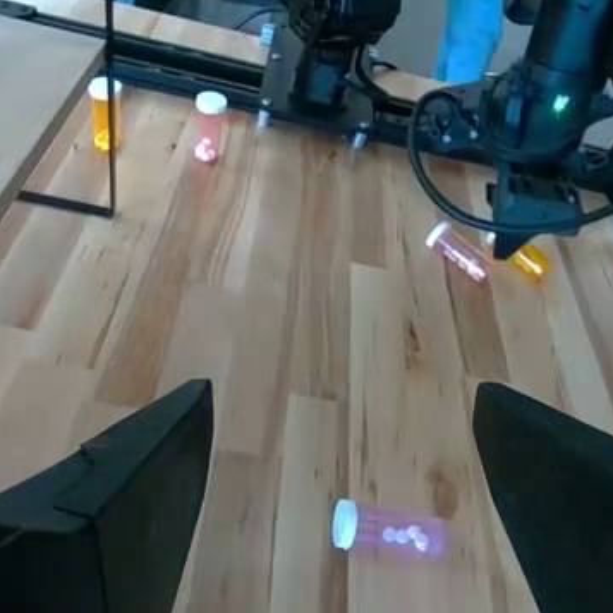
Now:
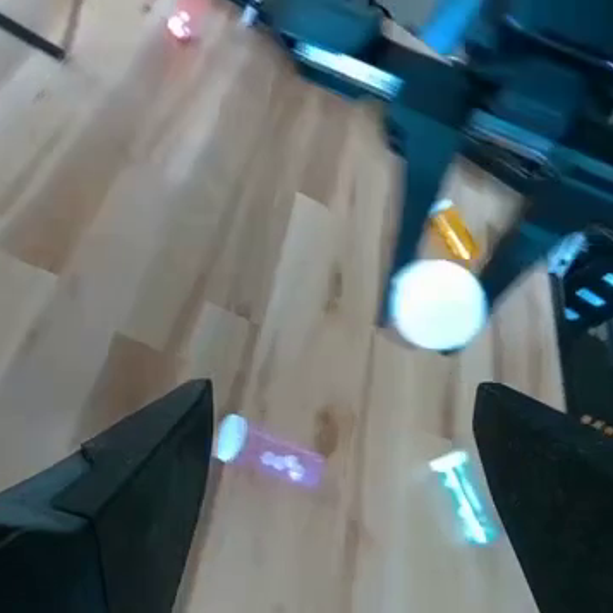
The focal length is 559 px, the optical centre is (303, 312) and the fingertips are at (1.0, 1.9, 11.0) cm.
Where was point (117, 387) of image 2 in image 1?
[227, 501]
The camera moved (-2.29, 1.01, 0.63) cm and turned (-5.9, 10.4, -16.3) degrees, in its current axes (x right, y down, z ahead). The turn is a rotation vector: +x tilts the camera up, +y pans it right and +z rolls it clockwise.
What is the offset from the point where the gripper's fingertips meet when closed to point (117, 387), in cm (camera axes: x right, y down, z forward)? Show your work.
Match in image 1: (227, 501)
Lens distortion: small
Without the rotation = (227, 501) rotated by (5.9, -10.4, 16.3) degrees = (81, 403)
Disparity in x = 81 - 117 = -36 px
Pixels from centre = 81 - 303 = -222 px
Depth = (focal length * move right - pixels from centre * move ahead) / disparity = (559 * (-2.29) - (-222) * 0.63) / (-36) = (-1280.11 - (-139.86)) / (-36) = -1140.25 / (-36) = 31.7 cm
Right of the camera = (x - centre x) * depth / focal length = (117 - 303) * 31.7 / 559 = -10.5 cm
Down from the camera = (y - centre y) * depth / focal length = (387 - 312) * 31.7 / 559 = 4.3 cm
Offset = (right, down, depth) - fingertips = (-10.5, 4.3, 31.7) - (1.0, 1.9, 11.0) = (-11.5, 2.4, 20.7) cm
Between the fingers? no
